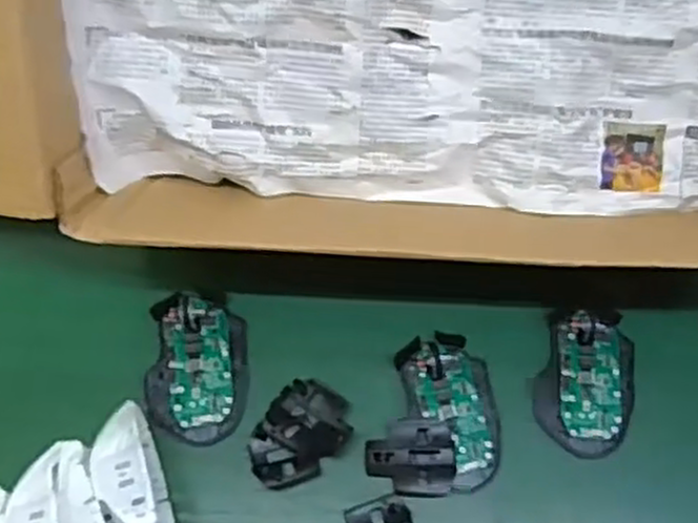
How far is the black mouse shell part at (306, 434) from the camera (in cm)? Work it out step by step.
Edge pixels: (335, 391), (259, 480)
Physical span ~ 8.5 cm
Span in pixels = sqrt((335 - 259)**2 + (480 - 391)**2) = 117 px
Focal length ~ 810 px
Distance = focal length * physical span / span in pixels = 810 * 8.5 / 117 = 58.8 cm
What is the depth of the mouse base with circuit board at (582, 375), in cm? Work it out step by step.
Edge pixels: (582, 308), (582, 458)
Physical span ~ 11.4 cm
Span in pixels = 458 - 308 = 150 px
Distance = focal length * physical span / span in pixels = 810 * 11.4 / 150 = 61.6 cm
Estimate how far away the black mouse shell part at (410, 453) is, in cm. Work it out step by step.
Edge pixels: (364, 456), (455, 456)
Physical span ~ 6.6 cm
Span in pixels = 455 - 364 = 91 px
Distance = focal length * physical span / span in pixels = 810 * 6.6 / 91 = 58.7 cm
